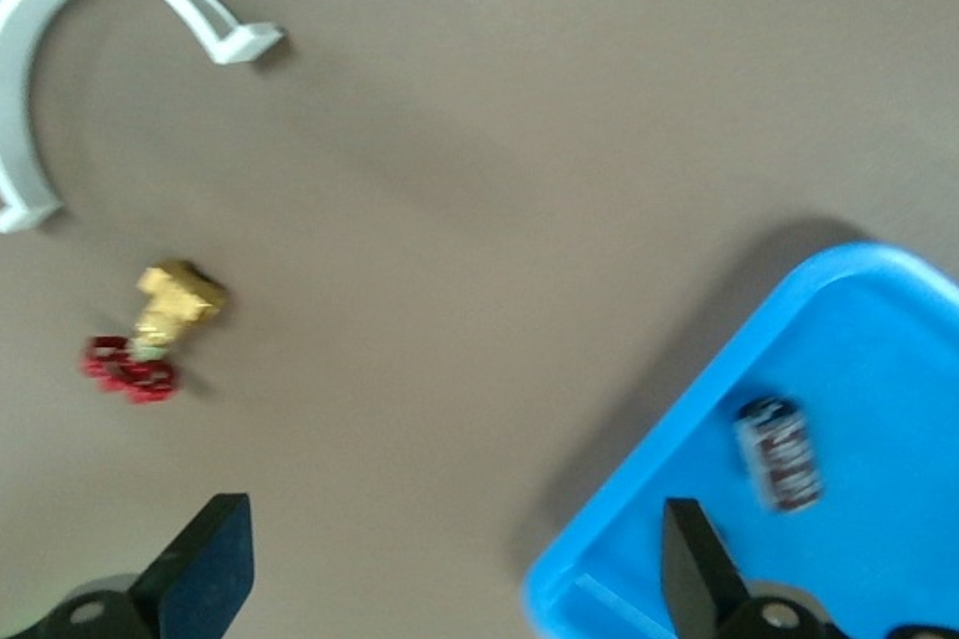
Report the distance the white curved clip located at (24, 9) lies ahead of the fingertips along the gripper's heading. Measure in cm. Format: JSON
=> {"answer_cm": 20.2}
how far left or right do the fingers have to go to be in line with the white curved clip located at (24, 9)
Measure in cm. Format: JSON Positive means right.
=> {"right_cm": -23.2}
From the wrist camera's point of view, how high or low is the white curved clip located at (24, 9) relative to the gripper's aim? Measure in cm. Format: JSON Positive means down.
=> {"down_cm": -17.7}
